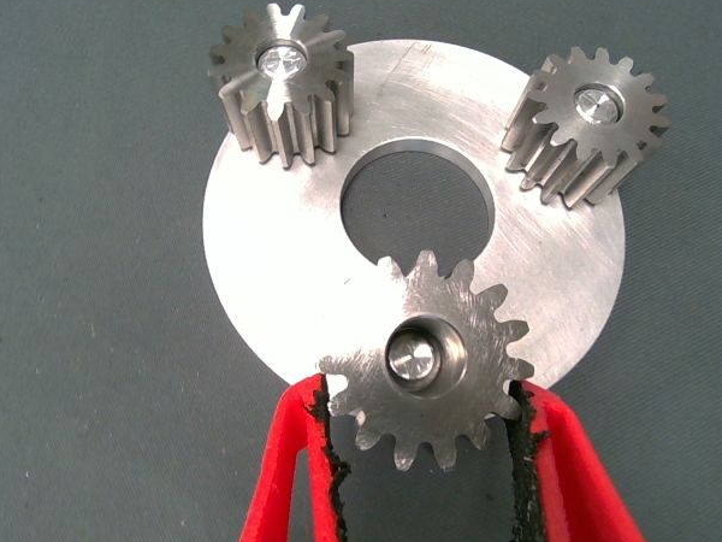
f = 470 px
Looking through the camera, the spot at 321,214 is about 14.6 centimeters away.
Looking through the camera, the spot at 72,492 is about 12.4 centimeters away.
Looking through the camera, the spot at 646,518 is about 12.7 centimeters away.
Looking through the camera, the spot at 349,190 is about 15.5 centimeters away.
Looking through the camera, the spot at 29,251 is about 14.6 centimeters away.
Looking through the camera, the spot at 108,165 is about 15.6 centimeters away.
